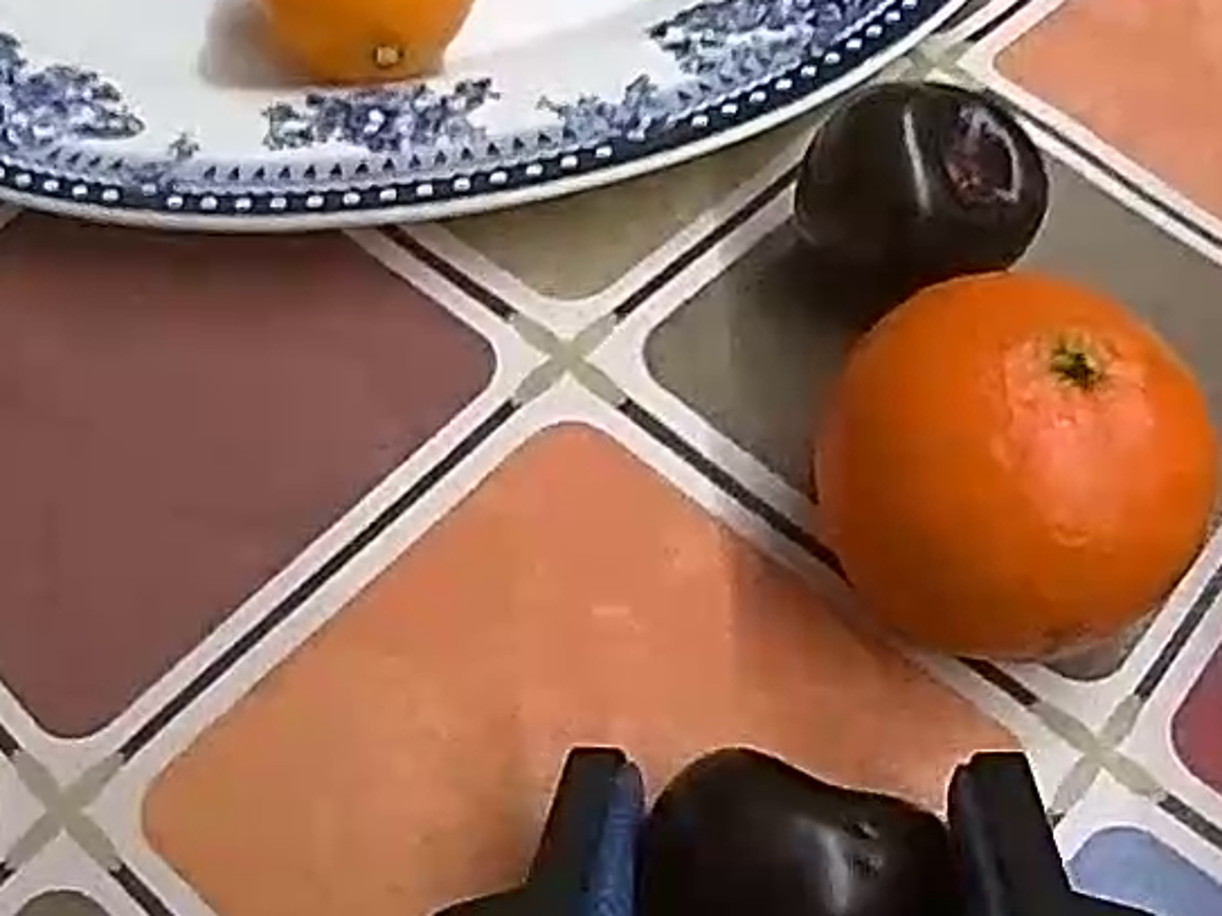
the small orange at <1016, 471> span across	4.0 centimeters
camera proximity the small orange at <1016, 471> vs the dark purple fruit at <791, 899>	The dark purple fruit
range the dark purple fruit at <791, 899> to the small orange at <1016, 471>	4.4 centimeters
